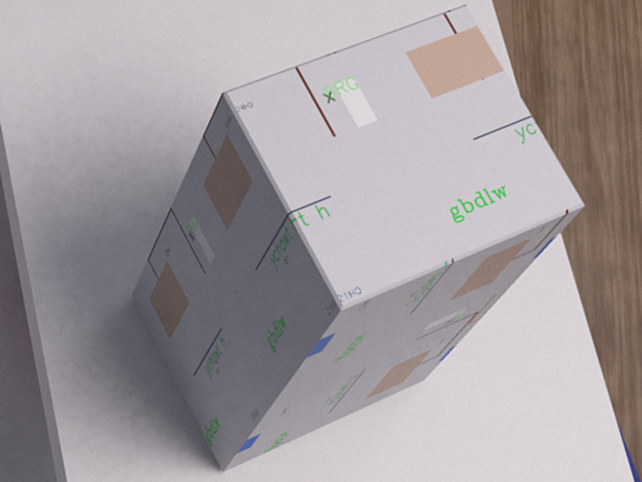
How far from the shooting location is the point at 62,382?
568 millimetres

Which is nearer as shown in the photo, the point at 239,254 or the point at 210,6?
the point at 239,254

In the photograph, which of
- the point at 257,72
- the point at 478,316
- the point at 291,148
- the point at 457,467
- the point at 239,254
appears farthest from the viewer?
the point at 257,72

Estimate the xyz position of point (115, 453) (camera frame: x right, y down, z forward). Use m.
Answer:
(-0.062, 0.064, 0.563)

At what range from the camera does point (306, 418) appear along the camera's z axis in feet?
1.824

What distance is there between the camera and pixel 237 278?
0.500 metres

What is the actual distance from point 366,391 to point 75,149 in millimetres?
125

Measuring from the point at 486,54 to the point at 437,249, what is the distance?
0.196 feet

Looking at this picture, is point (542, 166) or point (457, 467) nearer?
point (542, 166)

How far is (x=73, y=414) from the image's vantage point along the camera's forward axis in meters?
0.565

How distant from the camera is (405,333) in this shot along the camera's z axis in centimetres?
51.4

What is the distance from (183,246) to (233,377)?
40mm

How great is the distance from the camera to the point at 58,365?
1.869 feet

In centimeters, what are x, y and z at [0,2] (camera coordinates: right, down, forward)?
(-10.6, -7.9, 61.5)

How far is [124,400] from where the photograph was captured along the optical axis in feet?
1.872

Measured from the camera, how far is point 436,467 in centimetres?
58.8

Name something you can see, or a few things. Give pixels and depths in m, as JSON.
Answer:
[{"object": "box", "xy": [347, 231], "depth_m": 0.457}]

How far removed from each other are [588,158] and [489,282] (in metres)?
1.857
